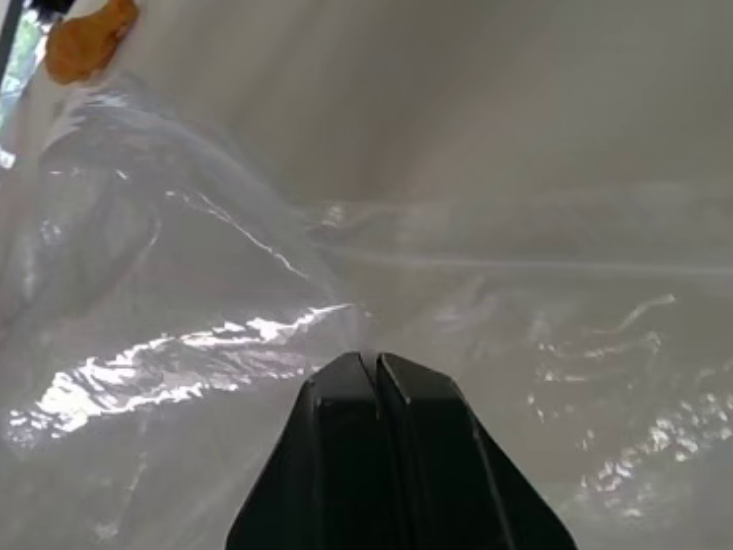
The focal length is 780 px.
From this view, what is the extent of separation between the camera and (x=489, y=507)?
6.5cm

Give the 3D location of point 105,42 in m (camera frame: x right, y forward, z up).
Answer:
(-0.154, 0.455, 0.136)

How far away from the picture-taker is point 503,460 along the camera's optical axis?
0.230 feet

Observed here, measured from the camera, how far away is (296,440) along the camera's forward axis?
0.073 metres

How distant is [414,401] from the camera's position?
74 mm

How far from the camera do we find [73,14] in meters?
0.595

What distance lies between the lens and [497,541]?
6.2 cm

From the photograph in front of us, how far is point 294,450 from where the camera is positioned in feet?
0.236

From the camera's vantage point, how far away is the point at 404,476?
6.7 centimetres
